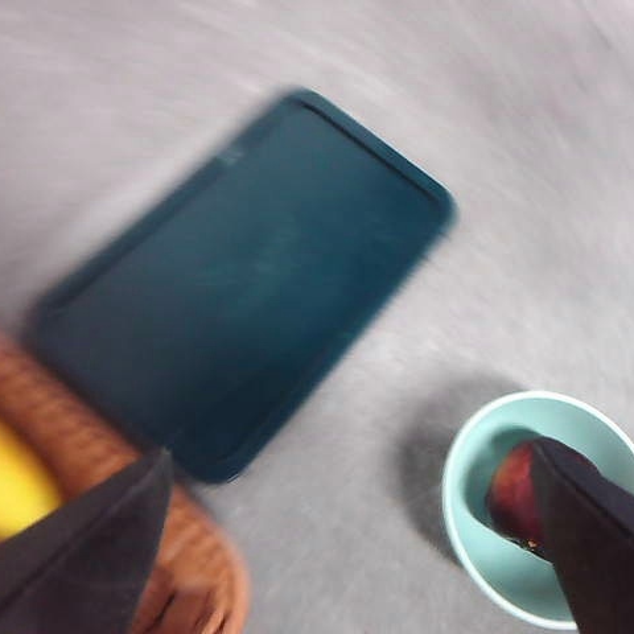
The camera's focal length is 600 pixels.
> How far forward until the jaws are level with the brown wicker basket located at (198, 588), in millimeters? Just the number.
121
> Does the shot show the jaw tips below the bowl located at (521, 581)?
no
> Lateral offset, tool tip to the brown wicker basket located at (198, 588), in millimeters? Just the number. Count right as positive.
-75
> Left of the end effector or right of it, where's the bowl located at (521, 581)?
right
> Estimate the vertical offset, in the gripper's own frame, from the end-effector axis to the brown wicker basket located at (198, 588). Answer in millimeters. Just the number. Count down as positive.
152
